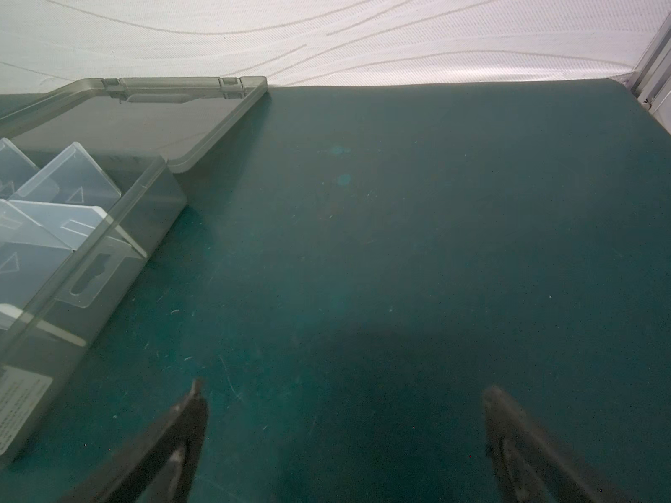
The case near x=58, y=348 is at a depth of seventeen centimetres.
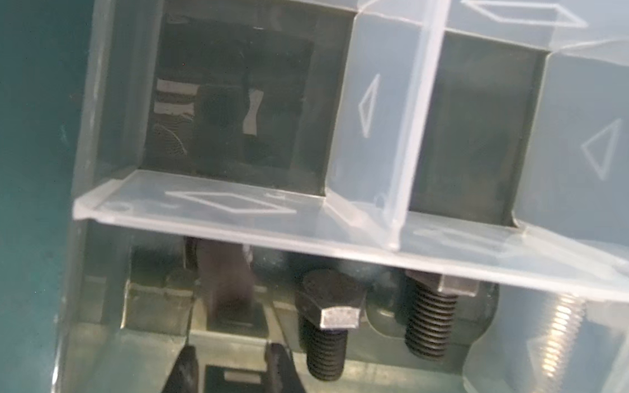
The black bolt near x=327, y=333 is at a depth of fourteen centimetres.
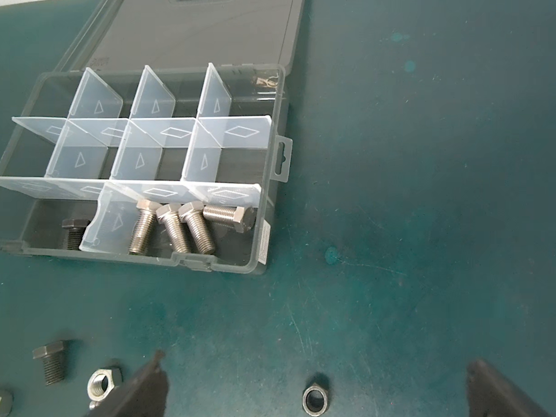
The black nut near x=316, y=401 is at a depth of twenty-five centimetres.
